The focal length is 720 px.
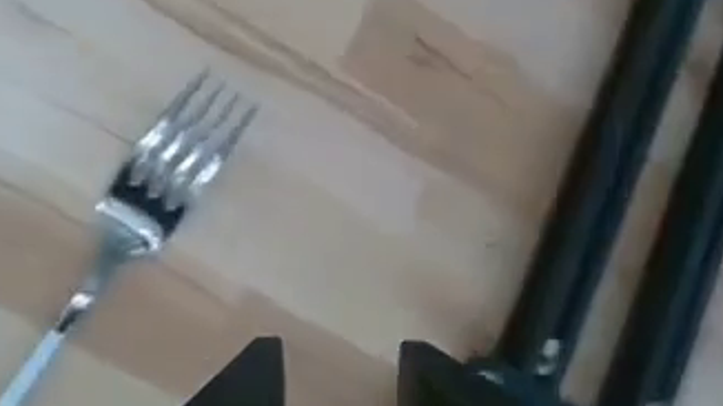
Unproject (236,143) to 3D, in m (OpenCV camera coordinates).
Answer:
(-0.044, -0.020, 0.246)

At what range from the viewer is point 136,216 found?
229 millimetres

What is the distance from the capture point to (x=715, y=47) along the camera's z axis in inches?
13.02

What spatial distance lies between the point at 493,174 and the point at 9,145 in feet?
0.573

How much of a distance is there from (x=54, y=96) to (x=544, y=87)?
188 millimetres

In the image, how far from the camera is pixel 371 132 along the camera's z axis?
26.8 cm

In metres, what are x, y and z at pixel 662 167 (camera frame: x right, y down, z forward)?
(0.121, -0.014, 0.310)

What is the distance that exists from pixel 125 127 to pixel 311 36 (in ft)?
0.249

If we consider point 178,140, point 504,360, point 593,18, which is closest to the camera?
point 178,140

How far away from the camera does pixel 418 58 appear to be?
28.0cm

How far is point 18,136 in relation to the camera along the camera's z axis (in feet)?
0.713

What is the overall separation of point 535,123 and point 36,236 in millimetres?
193

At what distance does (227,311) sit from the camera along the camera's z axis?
0.236 metres

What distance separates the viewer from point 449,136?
0.281 m

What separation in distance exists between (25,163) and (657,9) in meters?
0.256

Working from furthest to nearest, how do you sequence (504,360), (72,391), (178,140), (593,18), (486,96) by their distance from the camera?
(593,18) → (486,96) → (504,360) → (178,140) → (72,391)

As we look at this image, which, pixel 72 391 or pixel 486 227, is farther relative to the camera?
pixel 486 227

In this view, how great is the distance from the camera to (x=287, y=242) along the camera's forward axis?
0.248 m

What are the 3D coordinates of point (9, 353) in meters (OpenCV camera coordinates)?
(-0.107, 0.046, 0.206)

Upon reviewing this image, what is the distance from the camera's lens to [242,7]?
25.5 cm

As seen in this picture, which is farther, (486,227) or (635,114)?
(635,114)

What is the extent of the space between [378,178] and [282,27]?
0.209 feet
